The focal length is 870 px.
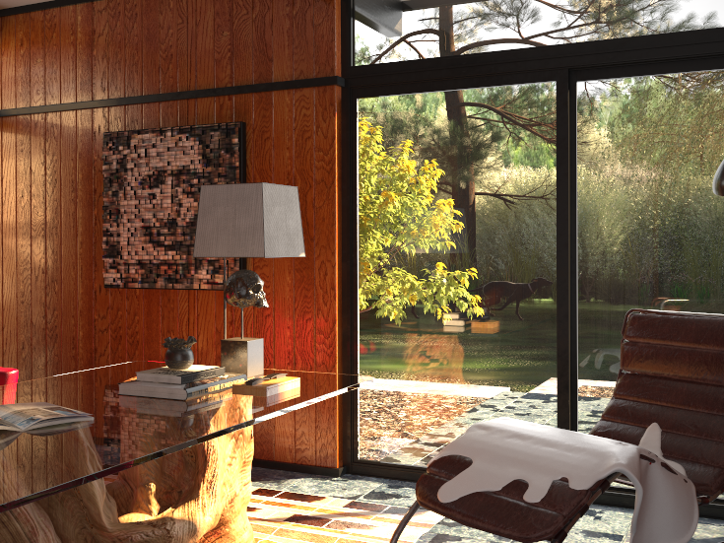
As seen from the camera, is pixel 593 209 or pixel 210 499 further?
pixel 593 209

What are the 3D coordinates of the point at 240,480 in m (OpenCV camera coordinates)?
(-0.46, 0.78, 3.29)

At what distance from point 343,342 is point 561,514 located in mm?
2122

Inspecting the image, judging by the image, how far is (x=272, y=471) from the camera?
4423mm

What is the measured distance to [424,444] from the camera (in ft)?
13.9

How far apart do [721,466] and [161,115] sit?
129 inches

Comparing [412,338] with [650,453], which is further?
[412,338]

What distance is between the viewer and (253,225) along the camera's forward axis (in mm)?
3180

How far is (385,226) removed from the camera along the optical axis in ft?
14.0

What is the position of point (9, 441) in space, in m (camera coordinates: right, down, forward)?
(-0.90, 0.43, 2.20)

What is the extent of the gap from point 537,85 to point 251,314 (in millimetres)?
1819

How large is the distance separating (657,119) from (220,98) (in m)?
2.17

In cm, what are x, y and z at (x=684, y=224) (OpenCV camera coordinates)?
(137, -20, 377)

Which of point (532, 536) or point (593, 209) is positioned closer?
point (532, 536)

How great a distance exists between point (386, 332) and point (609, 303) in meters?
1.06

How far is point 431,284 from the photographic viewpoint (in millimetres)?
4193

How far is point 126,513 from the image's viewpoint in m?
3.03

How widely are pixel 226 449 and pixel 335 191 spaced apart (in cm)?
159

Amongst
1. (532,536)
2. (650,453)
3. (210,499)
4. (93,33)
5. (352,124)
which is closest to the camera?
(532,536)

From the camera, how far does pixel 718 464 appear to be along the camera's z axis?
2889 millimetres

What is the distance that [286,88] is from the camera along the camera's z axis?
14.4 ft

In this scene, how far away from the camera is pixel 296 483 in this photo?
4204 millimetres

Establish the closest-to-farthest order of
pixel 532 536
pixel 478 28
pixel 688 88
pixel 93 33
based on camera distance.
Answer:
pixel 532 536 < pixel 688 88 < pixel 478 28 < pixel 93 33
